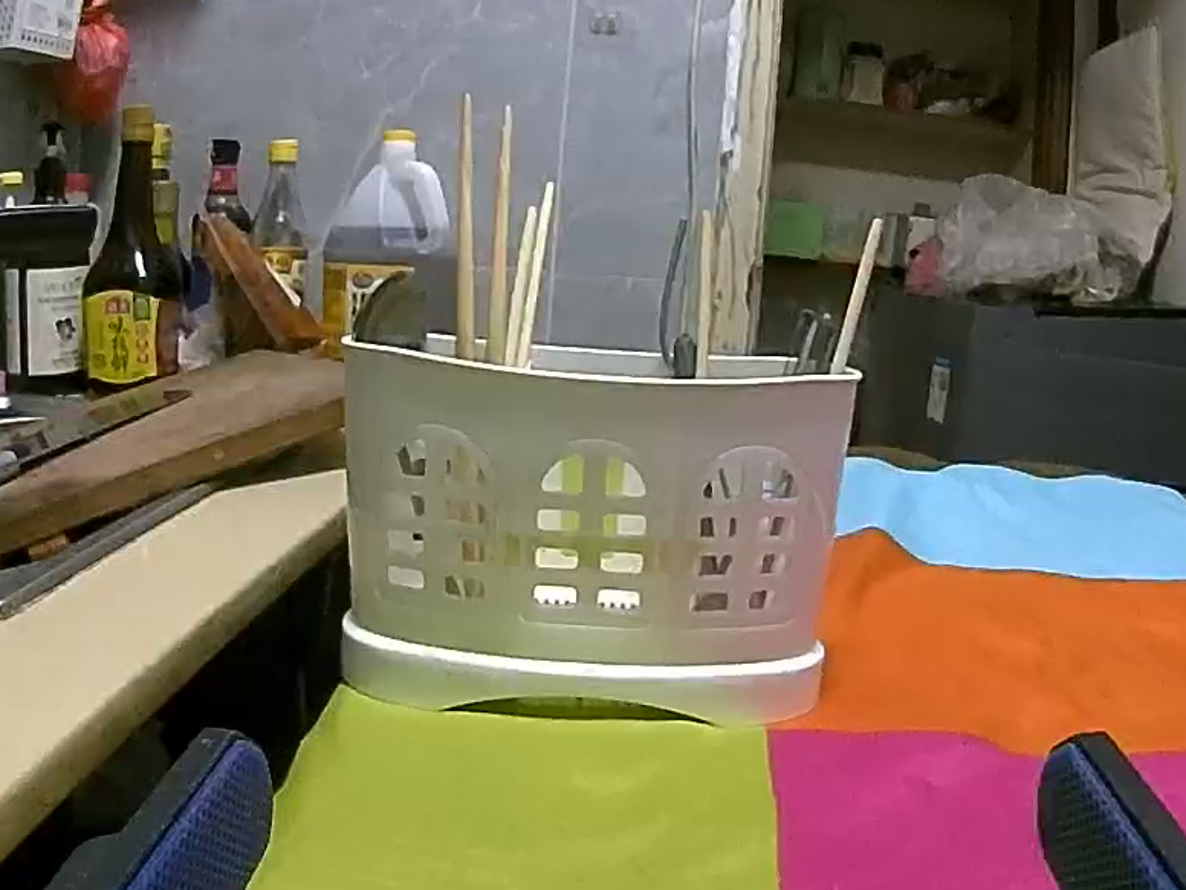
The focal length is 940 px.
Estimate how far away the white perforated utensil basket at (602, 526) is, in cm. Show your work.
Actual size ≈ 17.6 cm
Opposite edges: (349, 517), (832, 542)
Apparent size = √((832 − 349)² + (542 − 517)²) = 484 px
Distance from the camera = focal length × actual size / apparent size = 940 × 17.6 / 484 = 34.2 cm
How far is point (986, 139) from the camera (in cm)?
208.9
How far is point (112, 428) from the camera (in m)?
0.57
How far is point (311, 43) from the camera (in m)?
0.87
